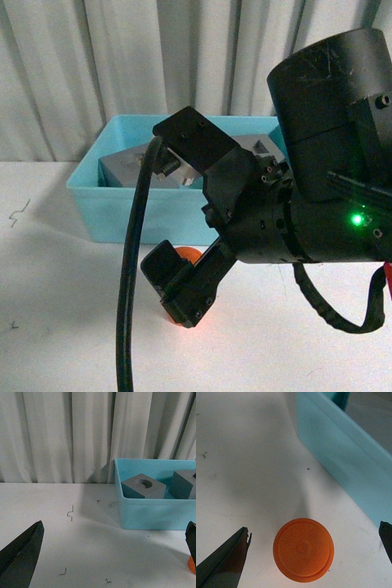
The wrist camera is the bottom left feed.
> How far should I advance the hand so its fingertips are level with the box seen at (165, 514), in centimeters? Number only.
25.3
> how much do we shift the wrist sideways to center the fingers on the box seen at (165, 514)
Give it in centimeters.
16.2 to the right
